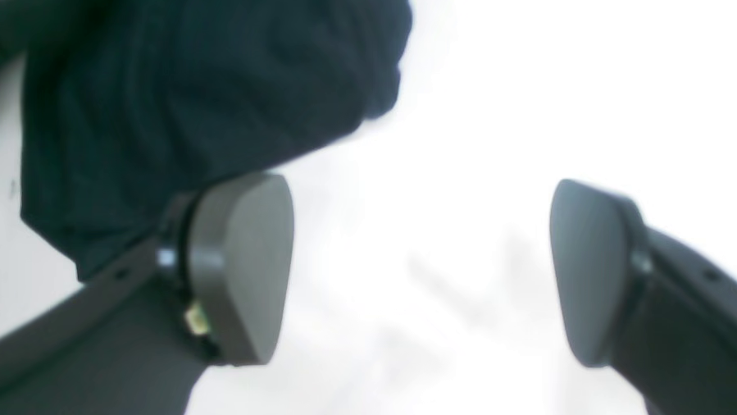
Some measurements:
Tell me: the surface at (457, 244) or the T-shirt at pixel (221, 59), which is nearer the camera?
The surface at (457, 244), by the look of it.
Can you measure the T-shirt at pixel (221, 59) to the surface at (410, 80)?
About 11.2 cm.
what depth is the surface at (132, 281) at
I'd estimate 7.5 cm.
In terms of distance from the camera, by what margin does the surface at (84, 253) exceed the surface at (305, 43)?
4.3 cm, approximately.
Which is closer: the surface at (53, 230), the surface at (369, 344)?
The surface at (369, 344) is closer to the camera.
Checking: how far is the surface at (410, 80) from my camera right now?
Depth: 22.3 cm.
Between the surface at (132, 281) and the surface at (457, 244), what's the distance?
Just about 13.5 cm.
